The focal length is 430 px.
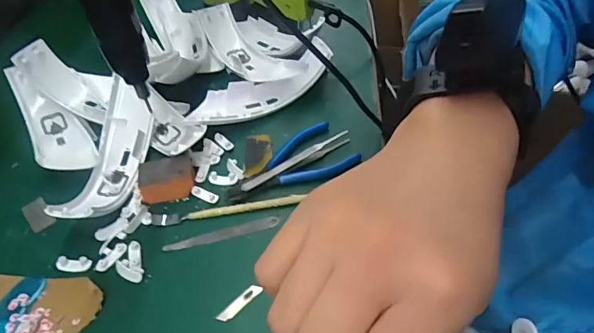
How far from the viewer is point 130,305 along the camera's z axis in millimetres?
335

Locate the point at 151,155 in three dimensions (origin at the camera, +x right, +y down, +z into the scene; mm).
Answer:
(-144, -11, 431)

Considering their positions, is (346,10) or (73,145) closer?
(73,145)

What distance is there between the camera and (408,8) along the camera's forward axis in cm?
94.6

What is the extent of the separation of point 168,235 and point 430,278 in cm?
26.6

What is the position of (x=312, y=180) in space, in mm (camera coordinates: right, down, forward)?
(14, 12, 398)

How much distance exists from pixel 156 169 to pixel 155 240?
0.064 meters

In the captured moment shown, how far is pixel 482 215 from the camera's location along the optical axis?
17.5 centimetres

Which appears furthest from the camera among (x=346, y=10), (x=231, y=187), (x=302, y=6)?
(x=346, y=10)

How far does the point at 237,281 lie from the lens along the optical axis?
1.169 ft

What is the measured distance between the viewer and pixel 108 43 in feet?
1.038

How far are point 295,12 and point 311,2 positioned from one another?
0.072 ft

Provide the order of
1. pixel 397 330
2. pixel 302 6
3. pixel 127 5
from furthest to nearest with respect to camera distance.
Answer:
pixel 302 6, pixel 127 5, pixel 397 330

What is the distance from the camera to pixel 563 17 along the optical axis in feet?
0.918

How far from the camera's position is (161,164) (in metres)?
0.391

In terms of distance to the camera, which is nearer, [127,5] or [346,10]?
[127,5]

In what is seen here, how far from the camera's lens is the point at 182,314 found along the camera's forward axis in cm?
34.1

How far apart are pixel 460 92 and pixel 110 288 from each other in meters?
0.289

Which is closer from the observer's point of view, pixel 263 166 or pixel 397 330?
pixel 397 330

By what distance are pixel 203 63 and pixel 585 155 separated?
1.230 feet

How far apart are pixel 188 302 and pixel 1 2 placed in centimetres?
74.8

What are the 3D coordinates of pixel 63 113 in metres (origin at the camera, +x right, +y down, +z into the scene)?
(-0.255, -0.058, 0.473)

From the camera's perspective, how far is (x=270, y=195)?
390 millimetres
